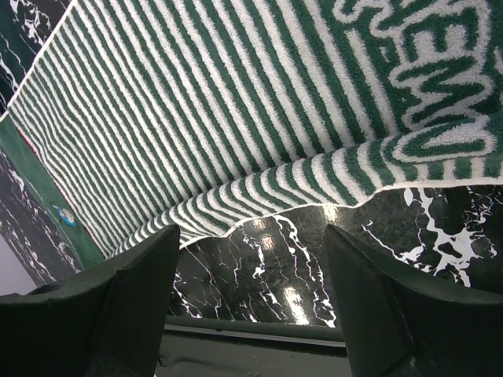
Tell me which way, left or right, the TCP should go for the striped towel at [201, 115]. left
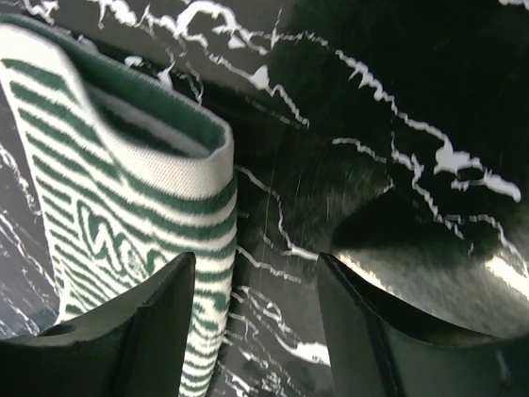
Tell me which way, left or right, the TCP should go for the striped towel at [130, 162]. left
